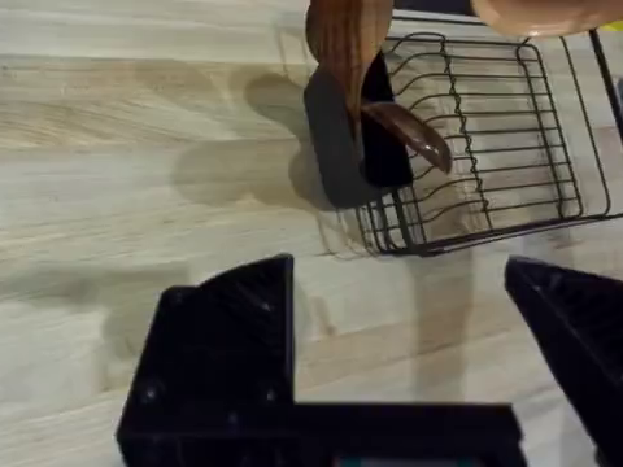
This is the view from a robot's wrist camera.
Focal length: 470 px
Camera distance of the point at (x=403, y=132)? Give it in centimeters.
Somewhere near 33.8 centimeters.
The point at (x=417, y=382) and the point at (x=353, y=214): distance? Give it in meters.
roughly 0.209 meters
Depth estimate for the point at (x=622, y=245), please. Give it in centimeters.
Roughly 76.7 centimeters from the viewpoint.
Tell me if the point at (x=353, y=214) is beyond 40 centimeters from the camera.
Yes
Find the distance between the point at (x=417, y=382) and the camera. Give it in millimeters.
554 millimeters from the camera.
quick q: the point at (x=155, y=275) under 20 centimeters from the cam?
No
